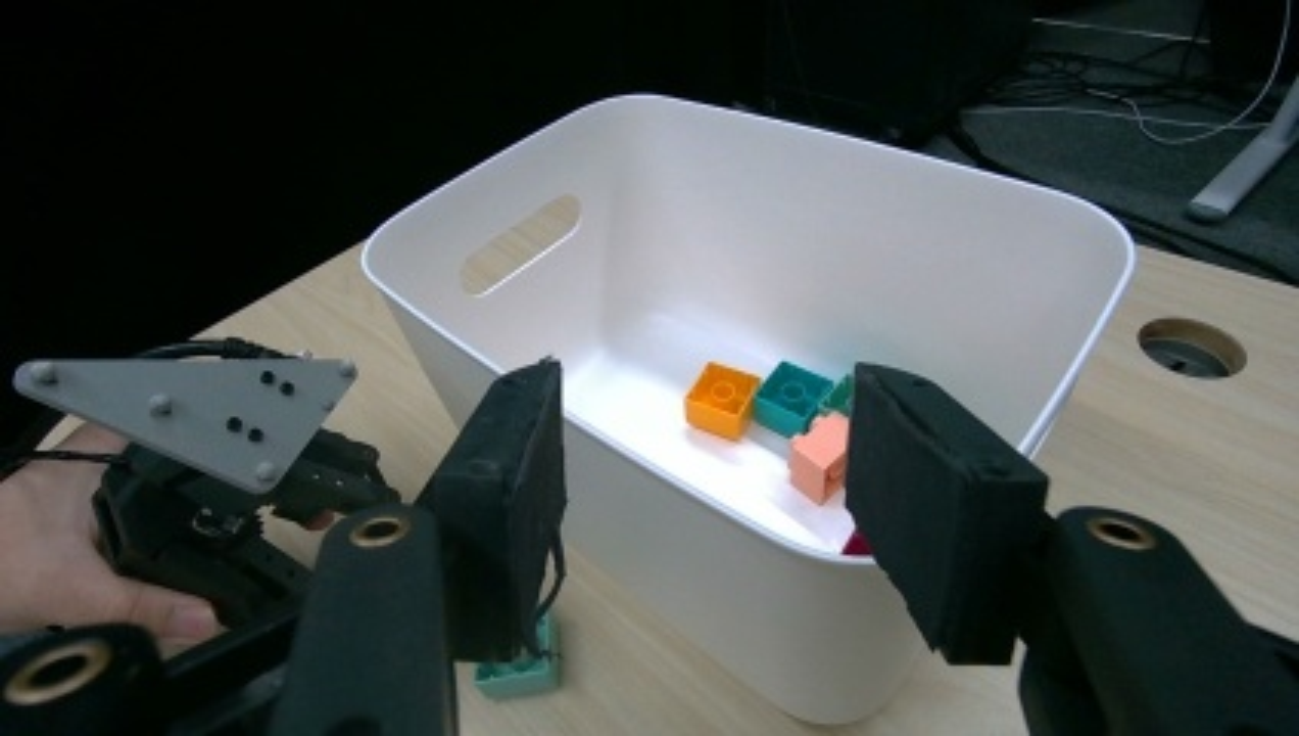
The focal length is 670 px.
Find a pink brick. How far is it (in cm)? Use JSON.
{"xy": [822, 455], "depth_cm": 31.0}
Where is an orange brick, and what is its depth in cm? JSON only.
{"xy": [721, 400], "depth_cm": 35.5}
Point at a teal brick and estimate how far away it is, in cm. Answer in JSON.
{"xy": [788, 397], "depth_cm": 35.7}
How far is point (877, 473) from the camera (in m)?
0.090
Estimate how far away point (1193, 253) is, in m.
1.360
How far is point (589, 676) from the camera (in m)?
0.287
